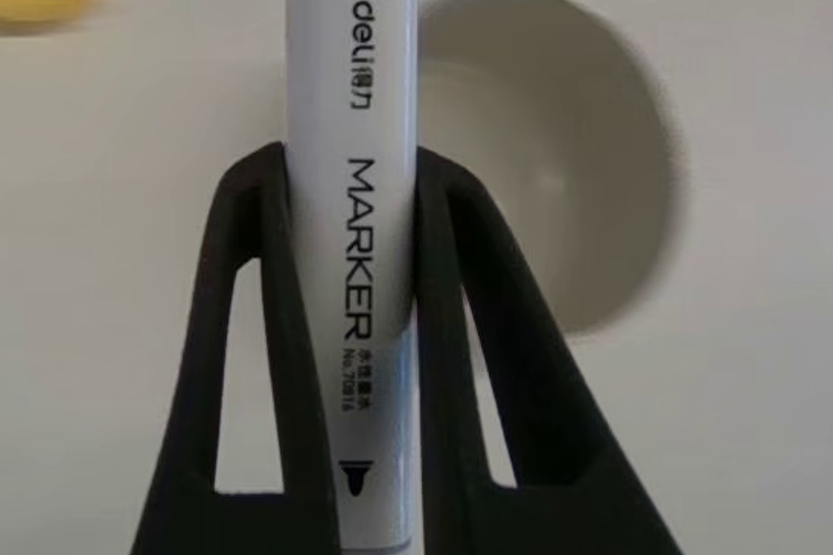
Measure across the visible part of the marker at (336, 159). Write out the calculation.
Real size ≈ 1.3 cm
Endpoints: (288, 159), (414, 159)
Size in the image = 414 - 288 = 126 px
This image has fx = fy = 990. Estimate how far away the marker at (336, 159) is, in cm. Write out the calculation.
Depth = focal length * real size / size in the image = 990 * 1.3 / 126 = 10.2 cm
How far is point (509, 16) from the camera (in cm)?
31.6
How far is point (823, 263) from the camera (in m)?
0.401
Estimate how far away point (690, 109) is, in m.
0.395
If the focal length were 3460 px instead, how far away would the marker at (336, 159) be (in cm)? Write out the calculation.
Depth = focal length * real size / size in the image = 3460 * 1.3 / 126 = 35.7 cm
